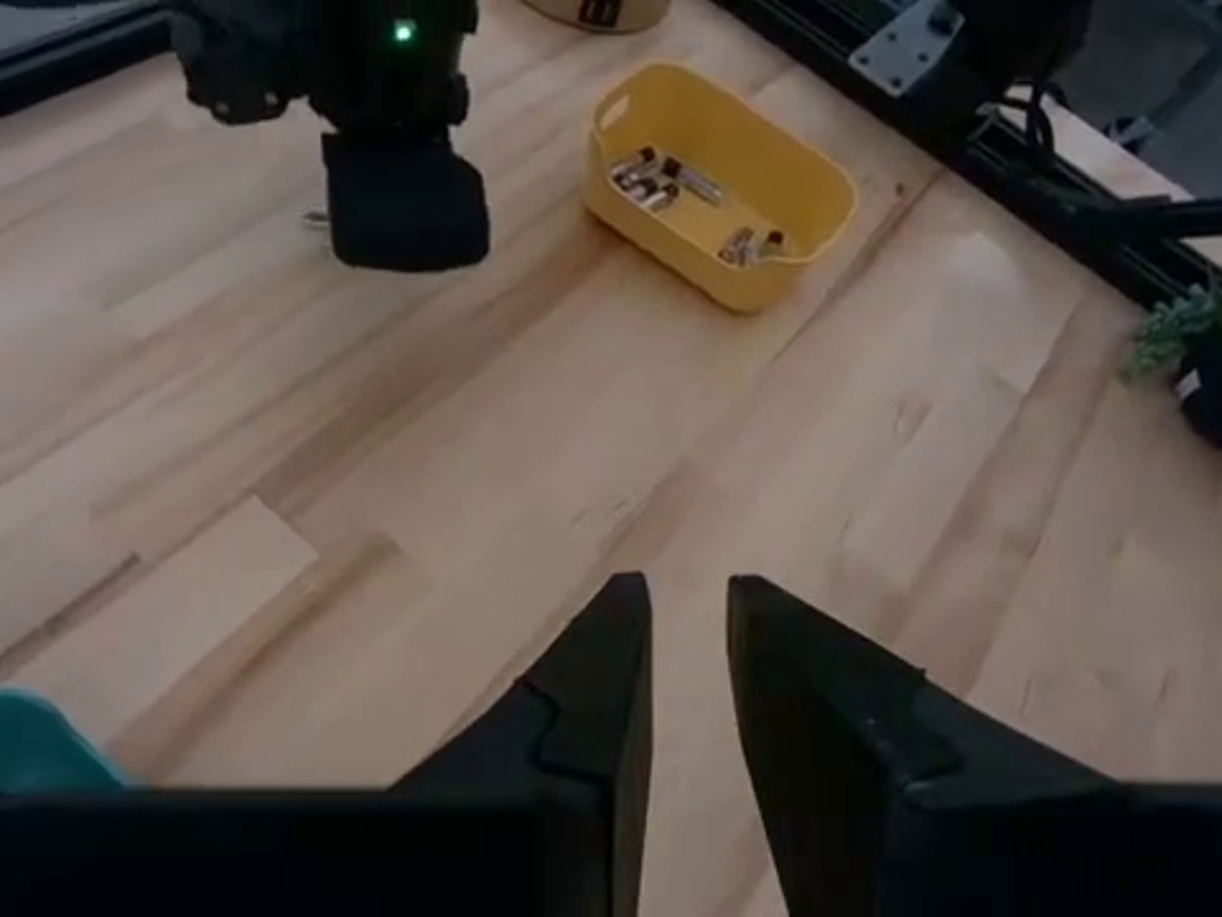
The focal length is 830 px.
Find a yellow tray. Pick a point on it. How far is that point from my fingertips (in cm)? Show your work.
Where the fingertips would meet: pixel (687, 610), depth ≈ 11.0 cm
Yellow tray: pixel (670, 113), depth ≈ 52.0 cm
Ahead = object depth − fingertip depth = 52.0 − 11.0 = 41.0 cm
Right of the fingertips ≈ 2.7 cm
Down from the fingertips ≈ -24.2 cm
Total distance = √(ahead² + right² + down²) = √(41.0² + 2.7² + (-24.2)²) = 47.7 cm
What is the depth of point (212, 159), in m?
0.45
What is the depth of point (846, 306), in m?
0.52
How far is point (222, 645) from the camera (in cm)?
33.1
